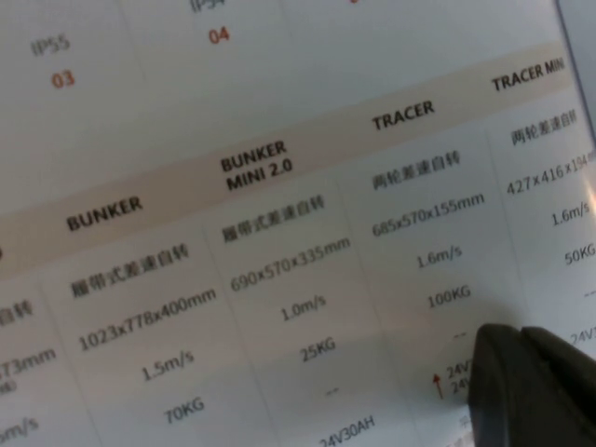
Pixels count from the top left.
### What's the distance from my viewpoint to the spot at pixel column 123, row 61 (metres)? Format: JSON
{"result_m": 0.100}

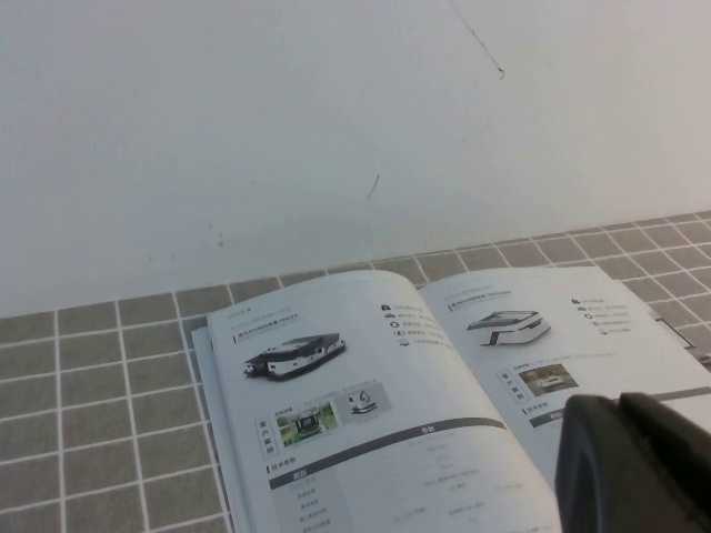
### What's the distance from my viewpoint to the spot at pixel column 353, row 475 (metres)? Format: JSON
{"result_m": 0.446}

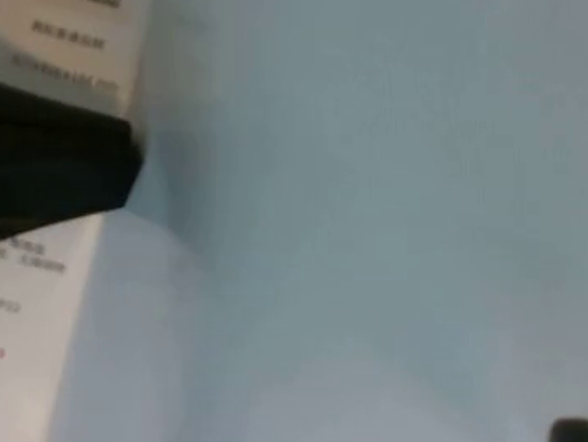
### What's the distance from my viewpoint to the spot at pixel column 563, row 195 (metres)? Format: JSON
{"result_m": 0.186}

